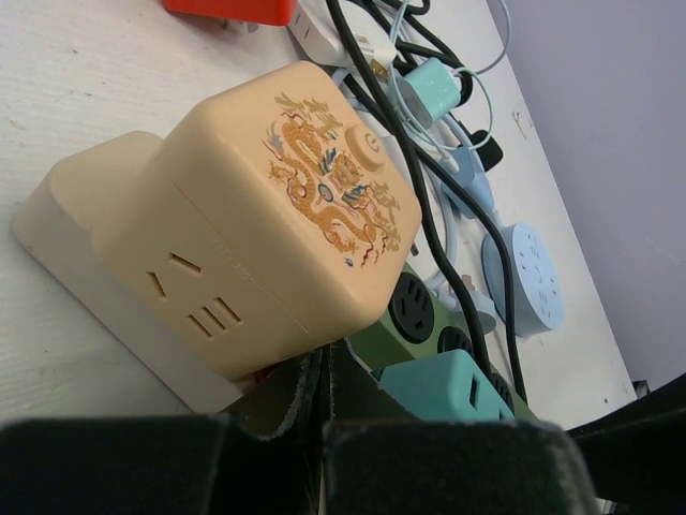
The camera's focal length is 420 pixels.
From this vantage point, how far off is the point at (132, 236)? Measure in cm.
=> 9.2
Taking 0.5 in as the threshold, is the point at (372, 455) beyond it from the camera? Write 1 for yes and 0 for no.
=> 1
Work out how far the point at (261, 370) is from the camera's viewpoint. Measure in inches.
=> 4.5
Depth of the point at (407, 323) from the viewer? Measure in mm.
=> 206
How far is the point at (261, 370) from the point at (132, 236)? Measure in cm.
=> 4.8
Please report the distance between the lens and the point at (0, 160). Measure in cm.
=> 12.3
